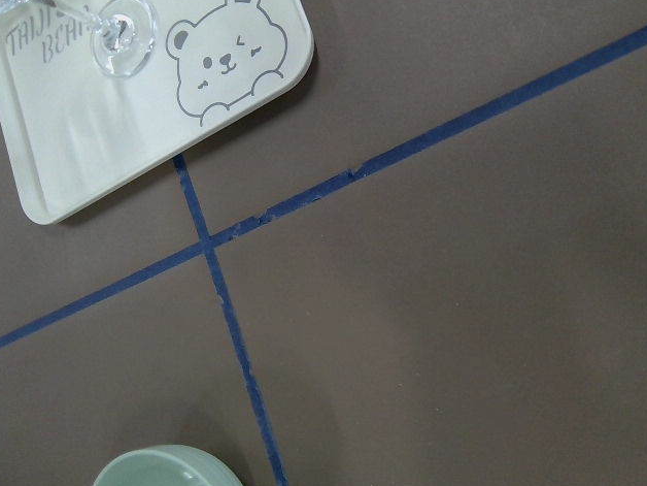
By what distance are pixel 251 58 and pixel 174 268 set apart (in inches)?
6.91

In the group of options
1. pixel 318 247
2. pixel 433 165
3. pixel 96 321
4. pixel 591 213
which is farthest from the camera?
pixel 96 321

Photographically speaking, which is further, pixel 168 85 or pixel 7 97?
pixel 7 97

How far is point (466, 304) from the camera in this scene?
0.301m

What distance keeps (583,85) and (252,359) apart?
11.18 inches

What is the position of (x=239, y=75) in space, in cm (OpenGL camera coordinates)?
(-6.4, 12.7, -36.3)

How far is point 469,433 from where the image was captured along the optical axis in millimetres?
300

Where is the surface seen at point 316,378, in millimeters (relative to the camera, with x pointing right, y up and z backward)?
(-5, -96, -338)

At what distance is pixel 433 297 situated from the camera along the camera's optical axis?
0.309m

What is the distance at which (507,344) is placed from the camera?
0.959 feet

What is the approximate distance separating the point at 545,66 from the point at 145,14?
0.315m

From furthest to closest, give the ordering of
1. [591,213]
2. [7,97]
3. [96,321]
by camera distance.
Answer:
[7,97], [96,321], [591,213]

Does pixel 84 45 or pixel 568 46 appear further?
pixel 84 45

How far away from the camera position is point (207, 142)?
37.6 cm

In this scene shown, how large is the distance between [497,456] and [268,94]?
28.4 cm

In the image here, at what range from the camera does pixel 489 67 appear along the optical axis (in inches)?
11.72

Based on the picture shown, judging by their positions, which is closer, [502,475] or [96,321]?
[502,475]

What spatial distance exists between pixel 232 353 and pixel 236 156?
15.1 centimetres

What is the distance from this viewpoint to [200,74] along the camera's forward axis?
0.377 metres

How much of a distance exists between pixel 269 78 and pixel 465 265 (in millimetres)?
194

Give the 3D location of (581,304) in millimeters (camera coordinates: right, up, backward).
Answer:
(150, -36, -277)

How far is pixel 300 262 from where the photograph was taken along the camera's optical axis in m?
0.344

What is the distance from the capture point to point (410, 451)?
1.028ft
